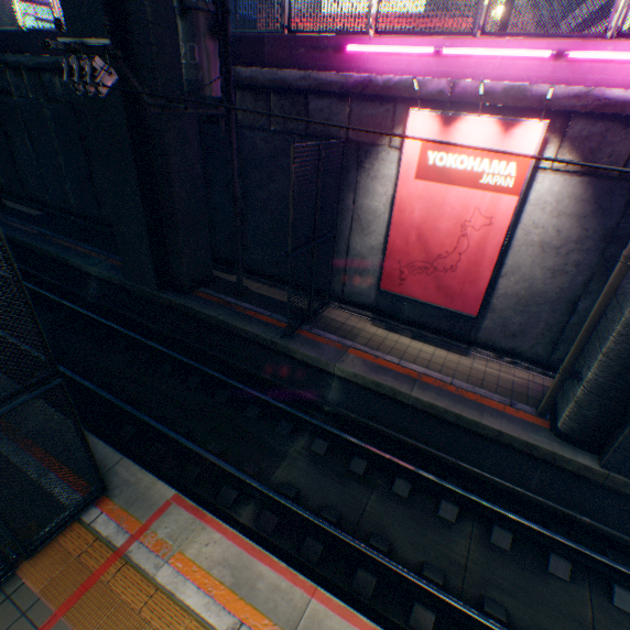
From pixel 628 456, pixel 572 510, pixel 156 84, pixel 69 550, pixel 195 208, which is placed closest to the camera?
pixel 69 550

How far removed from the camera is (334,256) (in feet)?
35.4

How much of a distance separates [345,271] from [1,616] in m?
9.59

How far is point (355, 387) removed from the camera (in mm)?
9080

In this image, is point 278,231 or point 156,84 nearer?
point 156,84

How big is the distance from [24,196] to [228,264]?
13.5 meters

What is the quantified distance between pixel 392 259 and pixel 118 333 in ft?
29.0

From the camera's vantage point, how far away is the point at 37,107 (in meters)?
15.1

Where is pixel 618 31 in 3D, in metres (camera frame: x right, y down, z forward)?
(5.70, -5.32, 6.51)

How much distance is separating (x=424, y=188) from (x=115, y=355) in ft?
32.3

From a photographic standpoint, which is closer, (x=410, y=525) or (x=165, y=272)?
(x=410, y=525)

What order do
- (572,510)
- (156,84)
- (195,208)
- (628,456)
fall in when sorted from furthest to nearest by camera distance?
1. (195,208)
2. (156,84)
3. (572,510)
4. (628,456)

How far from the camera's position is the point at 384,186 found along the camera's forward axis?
9.27 metres

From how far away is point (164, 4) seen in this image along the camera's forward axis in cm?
840

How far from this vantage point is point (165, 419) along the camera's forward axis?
8.77 metres

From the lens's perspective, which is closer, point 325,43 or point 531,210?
point 531,210

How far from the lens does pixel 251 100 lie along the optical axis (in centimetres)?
1010

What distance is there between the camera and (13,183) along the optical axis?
18.7m

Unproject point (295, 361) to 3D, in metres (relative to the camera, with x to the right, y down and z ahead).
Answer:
(-0.53, 1.31, 9.80)

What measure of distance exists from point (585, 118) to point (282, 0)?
784 cm

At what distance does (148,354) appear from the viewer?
1063 cm

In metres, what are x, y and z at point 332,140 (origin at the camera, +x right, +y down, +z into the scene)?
(0.47, -4.66, 9.47)

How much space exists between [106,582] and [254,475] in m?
3.16
